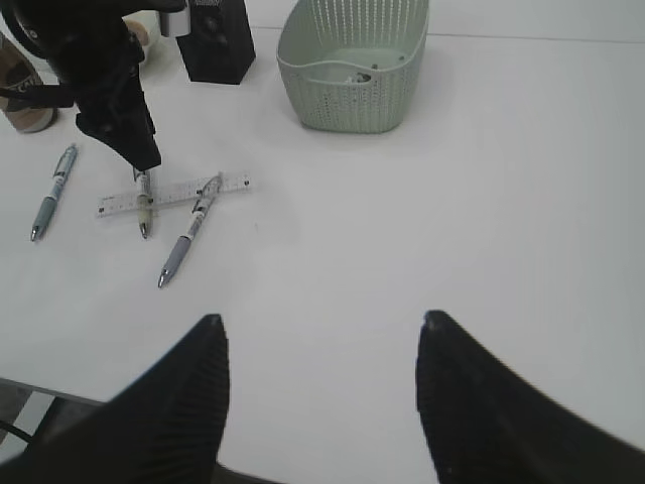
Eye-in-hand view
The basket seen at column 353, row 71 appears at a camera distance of 52 centimeters.
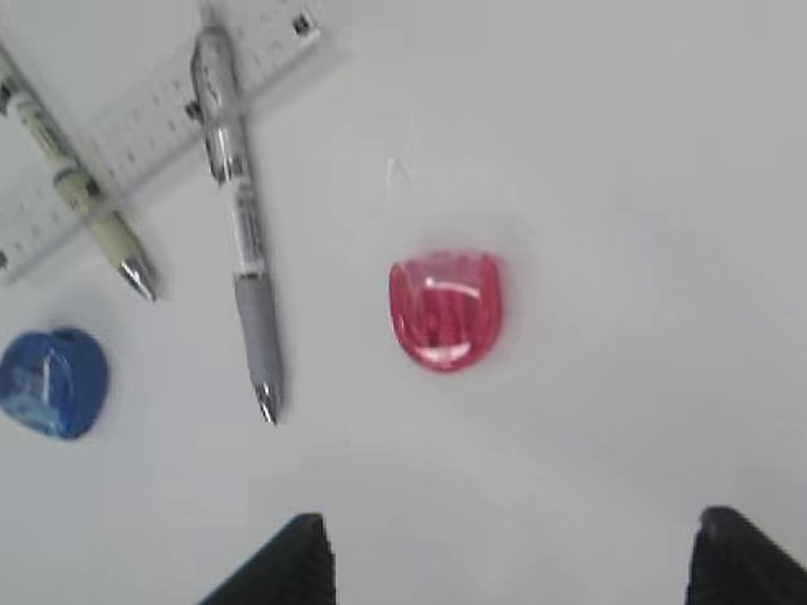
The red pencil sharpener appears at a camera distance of 27 centimeters.
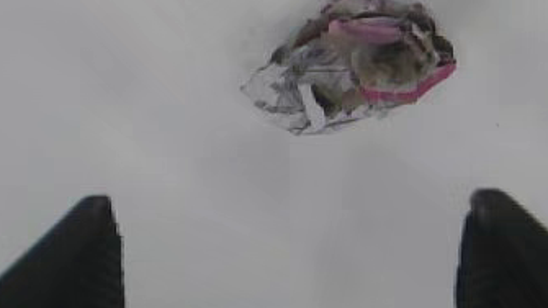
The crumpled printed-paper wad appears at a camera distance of 20 centimeters.
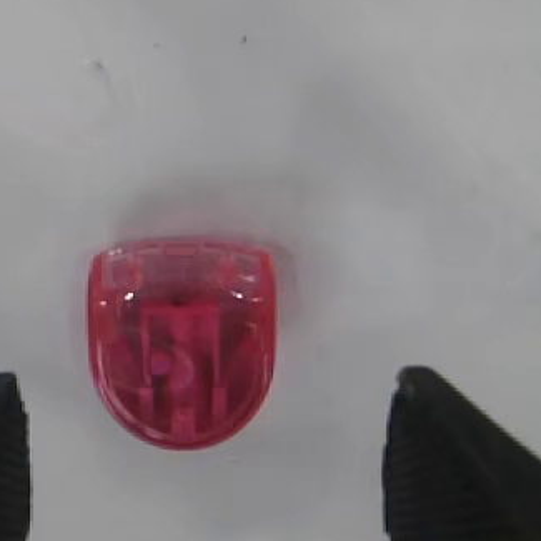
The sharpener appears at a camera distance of 16 centimeters.
